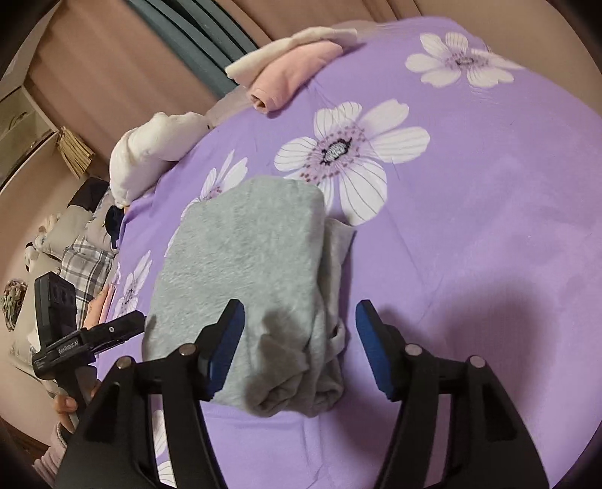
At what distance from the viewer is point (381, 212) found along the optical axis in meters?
0.18

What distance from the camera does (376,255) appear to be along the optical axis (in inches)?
6.50

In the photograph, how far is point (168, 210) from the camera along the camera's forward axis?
0.56 meters

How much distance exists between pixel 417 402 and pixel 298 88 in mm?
494

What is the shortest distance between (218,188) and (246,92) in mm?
552

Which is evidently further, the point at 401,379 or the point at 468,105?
the point at 468,105

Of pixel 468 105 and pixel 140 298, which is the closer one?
pixel 468 105

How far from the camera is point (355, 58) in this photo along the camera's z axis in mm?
337

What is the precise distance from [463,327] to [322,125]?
0.32m

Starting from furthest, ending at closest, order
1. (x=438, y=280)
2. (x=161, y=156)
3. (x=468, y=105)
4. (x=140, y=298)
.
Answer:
(x=161, y=156), (x=140, y=298), (x=468, y=105), (x=438, y=280)

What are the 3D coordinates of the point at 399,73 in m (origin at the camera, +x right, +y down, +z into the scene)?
(0.172, -0.305, 0.294)

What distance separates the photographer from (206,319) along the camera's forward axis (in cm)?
16.6

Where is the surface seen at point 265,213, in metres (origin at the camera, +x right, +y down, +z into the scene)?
(-0.030, -0.027, 0.188)

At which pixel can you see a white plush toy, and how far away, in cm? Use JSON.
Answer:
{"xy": [151, 151], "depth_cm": 46.9}

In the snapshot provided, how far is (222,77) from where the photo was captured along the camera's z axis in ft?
3.10

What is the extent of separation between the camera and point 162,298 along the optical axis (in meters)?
0.21

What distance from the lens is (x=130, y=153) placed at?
1.582 ft

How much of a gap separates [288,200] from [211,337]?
0.12 m
